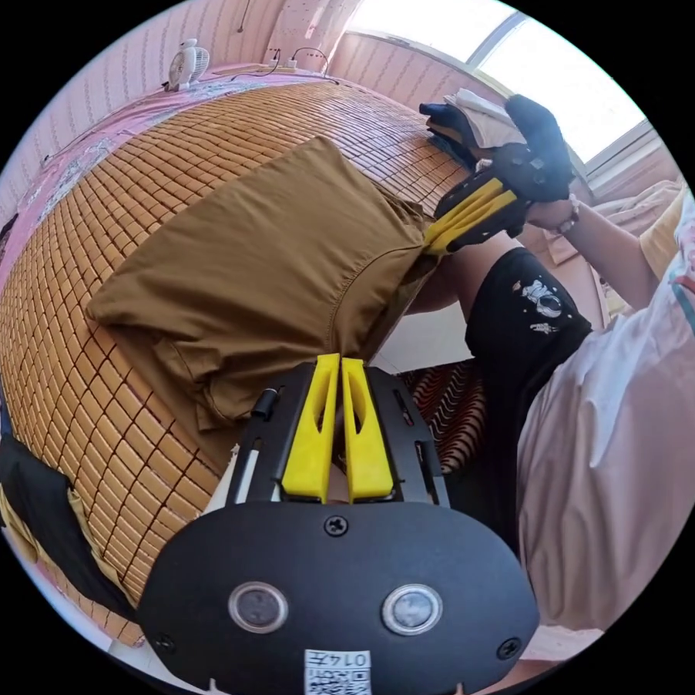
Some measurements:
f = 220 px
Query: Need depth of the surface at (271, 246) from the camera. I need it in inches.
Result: 9.4 in
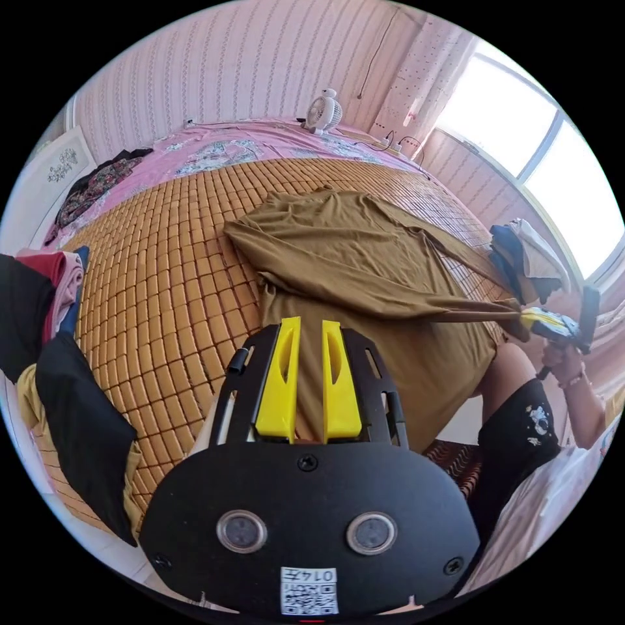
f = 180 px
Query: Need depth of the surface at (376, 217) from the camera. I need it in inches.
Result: 16.6 in
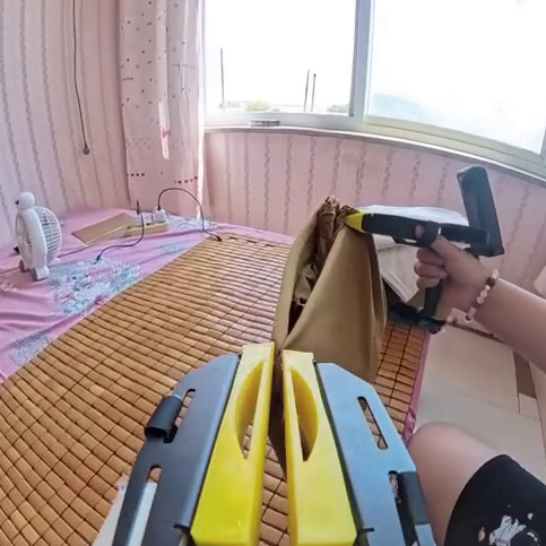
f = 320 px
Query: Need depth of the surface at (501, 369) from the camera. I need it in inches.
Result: 49.3 in
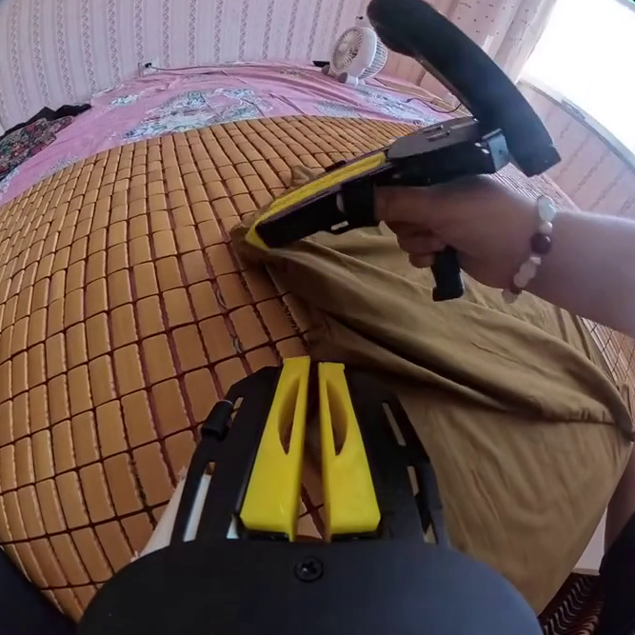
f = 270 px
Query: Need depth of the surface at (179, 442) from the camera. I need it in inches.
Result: 6.0 in
